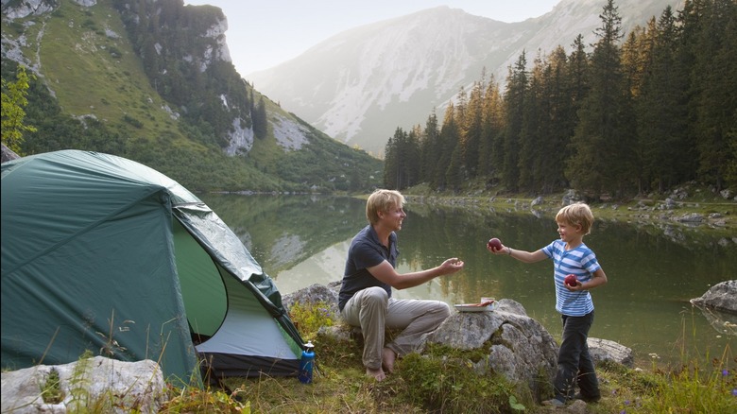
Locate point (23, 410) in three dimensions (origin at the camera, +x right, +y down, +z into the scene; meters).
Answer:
(-1.85, 1.09, 2.53)

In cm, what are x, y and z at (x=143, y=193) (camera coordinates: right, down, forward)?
(-219, -13, 460)

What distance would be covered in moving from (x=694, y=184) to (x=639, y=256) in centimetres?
1893

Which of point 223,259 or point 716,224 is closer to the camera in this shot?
point 223,259

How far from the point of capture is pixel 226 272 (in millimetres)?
5633

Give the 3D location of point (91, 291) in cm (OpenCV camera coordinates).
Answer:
(-239, 73, 409)

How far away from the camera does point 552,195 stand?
147 feet

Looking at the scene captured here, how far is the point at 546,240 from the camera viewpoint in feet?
69.7

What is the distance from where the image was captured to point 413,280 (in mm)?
4734

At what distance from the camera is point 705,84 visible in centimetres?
3062

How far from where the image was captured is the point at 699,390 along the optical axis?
139 inches

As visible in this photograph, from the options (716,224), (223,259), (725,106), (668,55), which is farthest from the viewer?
(668,55)

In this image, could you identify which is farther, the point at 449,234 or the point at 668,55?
the point at 668,55

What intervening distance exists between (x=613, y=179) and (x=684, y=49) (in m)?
10.5

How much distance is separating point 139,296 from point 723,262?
17.8m

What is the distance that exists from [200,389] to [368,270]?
1.98 m

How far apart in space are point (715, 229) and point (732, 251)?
7170 millimetres

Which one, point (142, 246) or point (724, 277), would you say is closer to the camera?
point (142, 246)

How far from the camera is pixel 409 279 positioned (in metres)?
4.73

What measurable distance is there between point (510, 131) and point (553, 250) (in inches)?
1961

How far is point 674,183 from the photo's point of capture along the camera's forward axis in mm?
33781

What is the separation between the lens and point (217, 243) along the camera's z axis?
544cm

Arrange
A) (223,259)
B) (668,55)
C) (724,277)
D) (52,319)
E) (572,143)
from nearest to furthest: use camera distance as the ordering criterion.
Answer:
(52,319), (223,259), (724,277), (668,55), (572,143)
